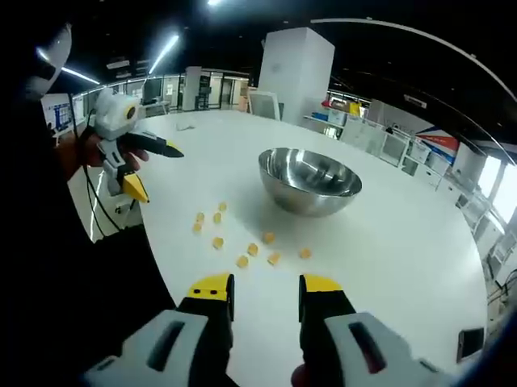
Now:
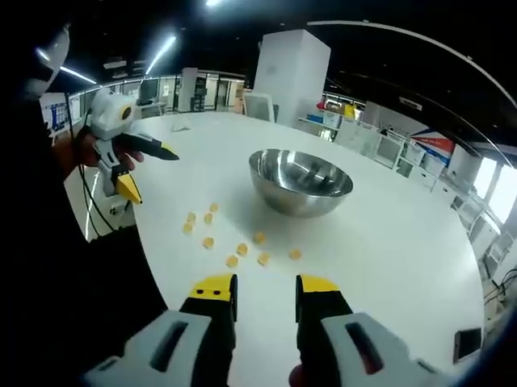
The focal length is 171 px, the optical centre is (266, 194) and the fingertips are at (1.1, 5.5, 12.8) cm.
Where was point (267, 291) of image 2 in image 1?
[276, 291]
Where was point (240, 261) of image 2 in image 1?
[250, 261]
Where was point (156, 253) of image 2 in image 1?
[164, 253]
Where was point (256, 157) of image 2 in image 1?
[265, 156]
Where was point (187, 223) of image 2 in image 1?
[196, 223]
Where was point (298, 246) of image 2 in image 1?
[308, 245]
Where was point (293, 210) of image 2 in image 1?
[302, 209]
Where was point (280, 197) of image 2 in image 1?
[290, 197]
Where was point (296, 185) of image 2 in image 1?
[304, 183]
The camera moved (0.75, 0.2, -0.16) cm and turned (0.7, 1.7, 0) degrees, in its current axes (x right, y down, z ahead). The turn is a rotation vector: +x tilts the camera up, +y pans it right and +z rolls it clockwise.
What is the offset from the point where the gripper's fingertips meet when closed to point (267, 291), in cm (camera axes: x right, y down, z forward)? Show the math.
Match in image 1: (276, 291)
Lens distortion: too large to triangulate
Depth by eye ≈ 18.7 cm
Right of the camera ≈ 0.1 cm
Down from the camera ≈ 12.1 cm
From the fingertips = (right, down, depth) - fingertips = (0.1, 12.1, 18.7) - (1.1, 5.5, 12.8) = (-1.0, 6.6, 5.9) cm
Between the fingers? no
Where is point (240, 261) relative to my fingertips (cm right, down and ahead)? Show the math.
Match in image 1: (250, 261)
Lens distortion: small
Corrected for the turn = (250, 261) rotated by (-0.7, -1.7, 0) degrees = (245, 264)
Parallax in x = 245 - 240 = 5 px, too small to triangulate
Depth by eye ≈ 22.0 cm
Right of the camera ≈ -3.6 cm
Down from the camera ≈ 9.3 cm
From the fingertips = (right, down, depth) - fingertips = (-3.6, 9.3, 22.0) - (1.1, 5.5, 12.8) = (-4.7, 3.8, 9.2) cm
Between the fingers? no
